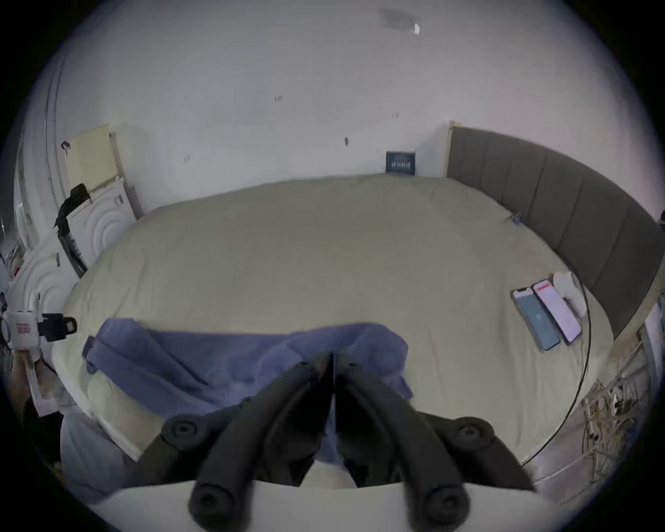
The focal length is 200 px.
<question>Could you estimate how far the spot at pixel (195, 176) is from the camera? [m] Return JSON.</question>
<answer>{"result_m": 0.949}</answer>
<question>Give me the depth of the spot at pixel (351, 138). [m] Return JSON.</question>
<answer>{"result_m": 0.908}</answer>
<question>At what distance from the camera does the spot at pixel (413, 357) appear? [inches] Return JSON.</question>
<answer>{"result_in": 9.5}</answer>
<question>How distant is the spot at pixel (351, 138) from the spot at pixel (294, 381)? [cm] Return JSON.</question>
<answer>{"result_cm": 111.8}</answer>
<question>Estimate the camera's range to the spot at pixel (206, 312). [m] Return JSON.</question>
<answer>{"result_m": 0.307}</answer>
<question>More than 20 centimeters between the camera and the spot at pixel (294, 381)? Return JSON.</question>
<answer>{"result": false}</answer>
